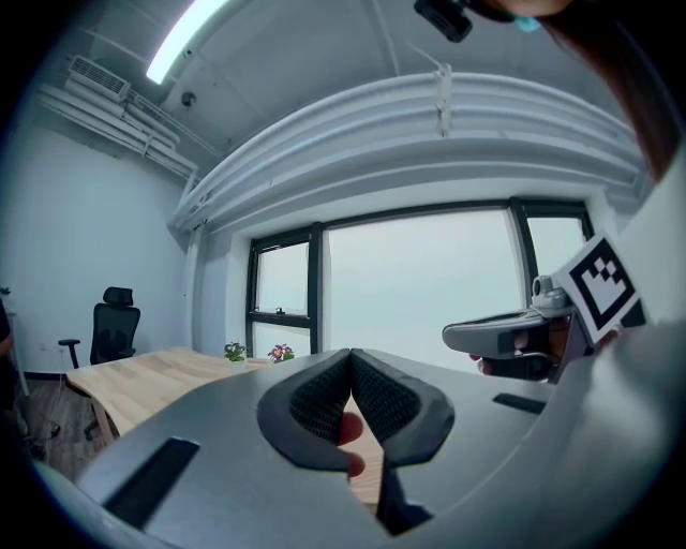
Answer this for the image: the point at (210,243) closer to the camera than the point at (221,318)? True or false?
false

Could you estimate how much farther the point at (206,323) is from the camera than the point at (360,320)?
0.32 meters

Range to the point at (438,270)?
1.09 meters

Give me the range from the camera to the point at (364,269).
1.31 meters

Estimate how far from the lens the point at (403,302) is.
1.16 meters

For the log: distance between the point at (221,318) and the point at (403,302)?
1.81 meters

